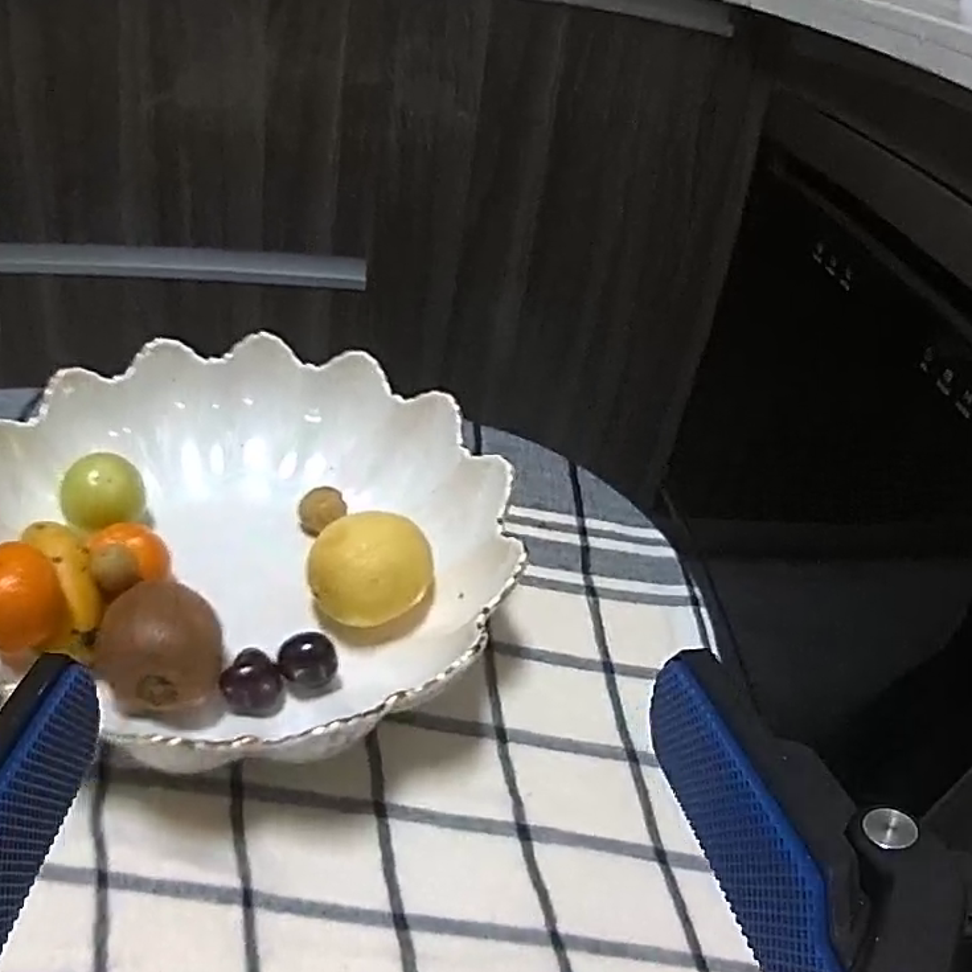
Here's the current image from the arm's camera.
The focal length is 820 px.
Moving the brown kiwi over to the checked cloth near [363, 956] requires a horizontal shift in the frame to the right.
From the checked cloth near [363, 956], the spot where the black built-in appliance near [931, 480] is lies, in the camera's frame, 39.8 centimeters to the right, 16.8 centimeters up and 21.1 centimeters forward.
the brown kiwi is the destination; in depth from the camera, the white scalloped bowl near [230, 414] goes closer
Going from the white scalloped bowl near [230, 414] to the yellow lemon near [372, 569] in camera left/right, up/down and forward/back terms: 8.5 centimeters to the right, 7.4 centimeters down and 11.7 centimeters back.
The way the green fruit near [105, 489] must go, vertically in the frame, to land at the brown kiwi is down.
